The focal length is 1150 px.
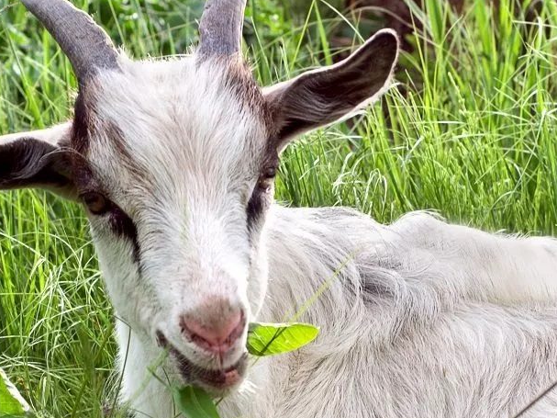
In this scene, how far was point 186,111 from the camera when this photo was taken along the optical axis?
9.98 ft

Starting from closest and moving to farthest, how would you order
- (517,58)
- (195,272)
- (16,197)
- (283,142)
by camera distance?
1. (195,272)
2. (283,142)
3. (16,197)
4. (517,58)

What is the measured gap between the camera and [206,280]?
271 centimetres

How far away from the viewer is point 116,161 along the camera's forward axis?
9.81 ft

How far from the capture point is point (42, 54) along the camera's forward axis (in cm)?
543

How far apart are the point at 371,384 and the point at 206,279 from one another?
84 centimetres

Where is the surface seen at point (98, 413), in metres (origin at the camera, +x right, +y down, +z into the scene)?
(-0.50, 0.57, 3.16)

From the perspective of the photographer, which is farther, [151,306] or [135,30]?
[135,30]

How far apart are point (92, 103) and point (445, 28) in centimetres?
328

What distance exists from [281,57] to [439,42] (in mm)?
854

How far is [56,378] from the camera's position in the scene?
11.7ft

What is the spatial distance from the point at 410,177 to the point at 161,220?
1.88 m

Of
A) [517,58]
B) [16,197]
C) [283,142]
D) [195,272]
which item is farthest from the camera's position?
[517,58]

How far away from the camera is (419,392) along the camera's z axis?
3.33m

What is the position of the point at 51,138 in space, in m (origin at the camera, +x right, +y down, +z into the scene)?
(-0.63, -0.20, 3.20)

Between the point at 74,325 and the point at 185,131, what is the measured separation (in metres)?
1.07

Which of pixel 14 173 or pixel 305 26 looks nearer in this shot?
pixel 14 173

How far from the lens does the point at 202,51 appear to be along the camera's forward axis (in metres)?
3.26

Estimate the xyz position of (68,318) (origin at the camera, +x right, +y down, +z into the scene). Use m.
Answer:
(-0.72, 0.37, 3.90)

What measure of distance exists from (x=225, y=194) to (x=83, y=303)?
1248mm

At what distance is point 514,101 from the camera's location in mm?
5047

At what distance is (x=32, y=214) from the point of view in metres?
4.39

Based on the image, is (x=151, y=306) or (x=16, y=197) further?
(x=16, y=197)
